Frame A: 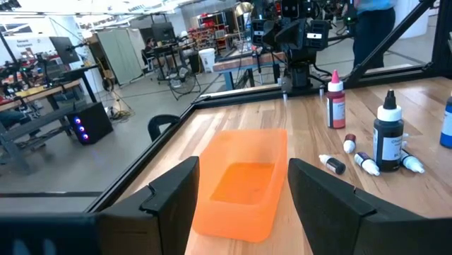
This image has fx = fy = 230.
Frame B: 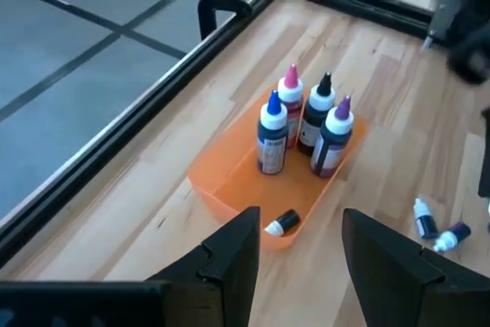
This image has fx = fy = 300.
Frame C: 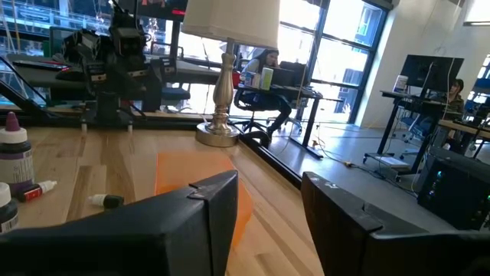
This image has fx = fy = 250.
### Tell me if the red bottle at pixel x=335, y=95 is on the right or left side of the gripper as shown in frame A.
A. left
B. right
B.

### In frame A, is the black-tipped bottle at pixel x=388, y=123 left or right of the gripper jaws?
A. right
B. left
A.

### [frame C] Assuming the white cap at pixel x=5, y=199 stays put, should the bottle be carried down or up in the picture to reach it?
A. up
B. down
B.

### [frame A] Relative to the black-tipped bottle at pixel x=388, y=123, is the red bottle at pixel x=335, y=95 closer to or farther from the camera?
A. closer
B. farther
B.

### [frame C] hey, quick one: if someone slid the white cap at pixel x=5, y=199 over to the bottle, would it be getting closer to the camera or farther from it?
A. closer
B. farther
B.

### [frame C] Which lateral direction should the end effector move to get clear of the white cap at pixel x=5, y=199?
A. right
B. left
A.

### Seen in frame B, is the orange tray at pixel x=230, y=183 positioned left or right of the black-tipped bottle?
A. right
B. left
B.

